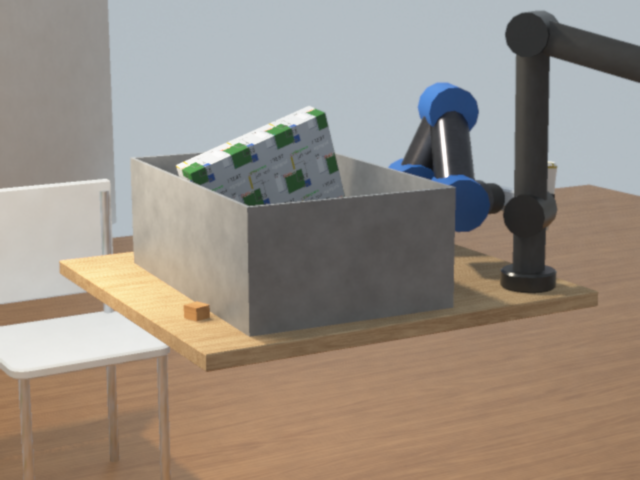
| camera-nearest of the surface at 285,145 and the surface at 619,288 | surface at 285,145 |
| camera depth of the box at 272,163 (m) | 2.47 |
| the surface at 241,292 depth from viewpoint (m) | 2.18 |
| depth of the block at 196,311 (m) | 2.26 |
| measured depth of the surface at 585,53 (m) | 2.31 |
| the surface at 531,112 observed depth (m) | 2.39 |
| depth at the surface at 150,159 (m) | 2.66 |
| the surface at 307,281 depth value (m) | 2.20 |
